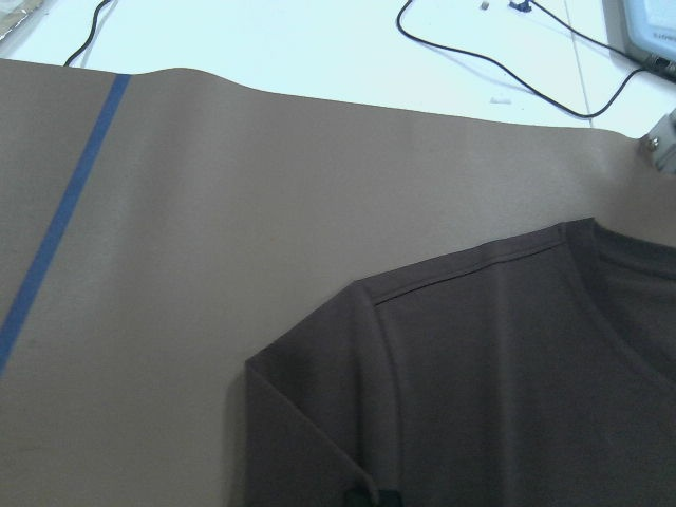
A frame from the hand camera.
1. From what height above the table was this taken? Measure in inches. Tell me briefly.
The camera is at 9.9 in.
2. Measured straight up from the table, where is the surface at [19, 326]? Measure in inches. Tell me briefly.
Its height is 0.0 in.
